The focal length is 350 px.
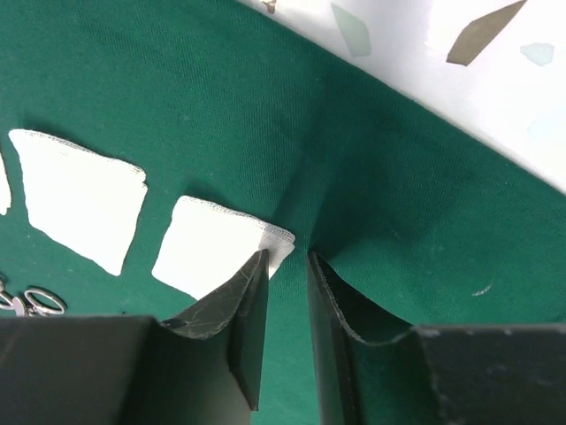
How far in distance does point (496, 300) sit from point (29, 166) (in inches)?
7.99

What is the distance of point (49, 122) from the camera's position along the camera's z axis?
12.6cm

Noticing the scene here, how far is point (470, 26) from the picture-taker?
0.085 metres

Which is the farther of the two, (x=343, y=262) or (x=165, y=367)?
(x=343, y=262)

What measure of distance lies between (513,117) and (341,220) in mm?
63

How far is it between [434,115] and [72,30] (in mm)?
109

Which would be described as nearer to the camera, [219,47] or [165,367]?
[165,367]

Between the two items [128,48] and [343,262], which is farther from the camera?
[343,262]

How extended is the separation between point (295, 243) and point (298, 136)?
0.050 meters

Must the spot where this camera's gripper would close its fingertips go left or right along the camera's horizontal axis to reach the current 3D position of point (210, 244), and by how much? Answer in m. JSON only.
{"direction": "left", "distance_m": 0.034}

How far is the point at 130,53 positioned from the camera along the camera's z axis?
0.103 metres

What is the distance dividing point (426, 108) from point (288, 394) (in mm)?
227

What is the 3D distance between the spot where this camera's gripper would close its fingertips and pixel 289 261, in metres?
0.005

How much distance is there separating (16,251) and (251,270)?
0.156 metres

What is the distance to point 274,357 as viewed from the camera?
0.219 m

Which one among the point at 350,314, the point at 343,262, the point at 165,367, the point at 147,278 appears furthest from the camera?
the point at 147,278

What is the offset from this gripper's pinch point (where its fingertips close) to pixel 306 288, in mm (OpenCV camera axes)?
(9, 15, 15)

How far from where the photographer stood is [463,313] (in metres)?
0.156

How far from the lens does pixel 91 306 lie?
22.1 centimetres

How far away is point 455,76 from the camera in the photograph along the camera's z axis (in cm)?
9.2

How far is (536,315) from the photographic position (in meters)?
0.147

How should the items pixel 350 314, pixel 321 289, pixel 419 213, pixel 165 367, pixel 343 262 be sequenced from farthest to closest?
pixel 343 262, pixel 419 213, pixel 321 289, pixel 350 314, pixel 165 367

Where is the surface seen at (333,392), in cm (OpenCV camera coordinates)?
(0.9, 3.6, 7.2)

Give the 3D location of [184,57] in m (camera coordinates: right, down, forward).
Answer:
(-0.031, -0.047, 0.102)

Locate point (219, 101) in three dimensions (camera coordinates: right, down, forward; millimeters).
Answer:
(-22, -37, 109)

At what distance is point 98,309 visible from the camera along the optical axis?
221 millimetres

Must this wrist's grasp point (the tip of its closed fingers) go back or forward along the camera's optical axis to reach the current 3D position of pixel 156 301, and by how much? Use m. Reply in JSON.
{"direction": "forward", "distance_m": 0.050}
